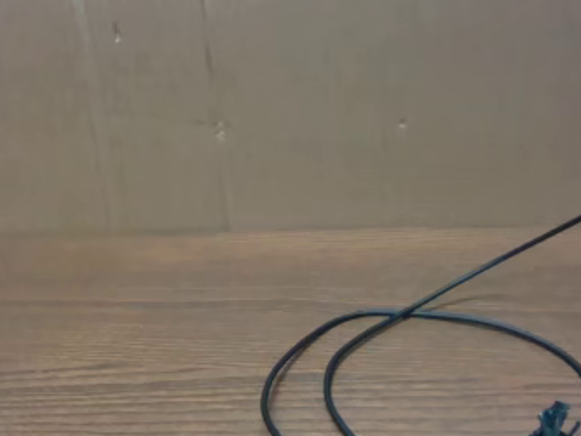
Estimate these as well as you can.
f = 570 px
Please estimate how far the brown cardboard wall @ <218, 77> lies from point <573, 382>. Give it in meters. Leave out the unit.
0.430
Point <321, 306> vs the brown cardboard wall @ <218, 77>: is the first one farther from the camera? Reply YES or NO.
NO
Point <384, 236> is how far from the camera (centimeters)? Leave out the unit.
62.0
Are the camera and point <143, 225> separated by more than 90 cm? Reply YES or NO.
NO
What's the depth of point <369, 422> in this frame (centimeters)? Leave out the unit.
36.0
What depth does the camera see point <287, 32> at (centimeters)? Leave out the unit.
57.8
